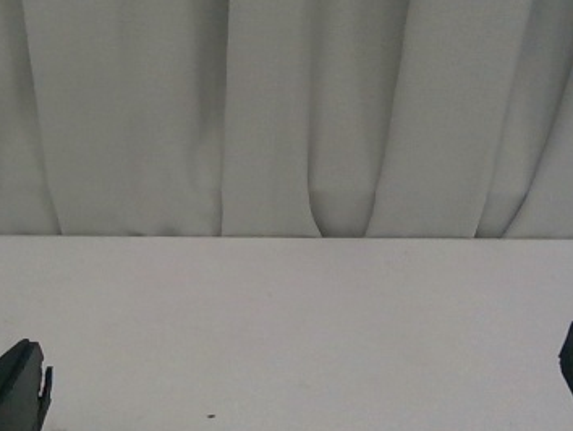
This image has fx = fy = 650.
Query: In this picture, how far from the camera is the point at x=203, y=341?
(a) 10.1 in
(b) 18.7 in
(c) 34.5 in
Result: (b) 18.7 in
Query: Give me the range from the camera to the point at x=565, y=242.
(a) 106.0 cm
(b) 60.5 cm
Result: (b) 60.5 cm
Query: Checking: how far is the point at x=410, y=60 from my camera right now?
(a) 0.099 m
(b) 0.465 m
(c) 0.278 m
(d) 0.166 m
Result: (b) 0.465 m
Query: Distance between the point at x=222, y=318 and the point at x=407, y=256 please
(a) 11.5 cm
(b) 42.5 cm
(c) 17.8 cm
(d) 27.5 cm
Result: (c) 17.8 cm
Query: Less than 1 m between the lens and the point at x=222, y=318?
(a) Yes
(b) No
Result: (a) Yes
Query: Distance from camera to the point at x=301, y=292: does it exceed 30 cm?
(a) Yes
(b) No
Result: (a) Yes
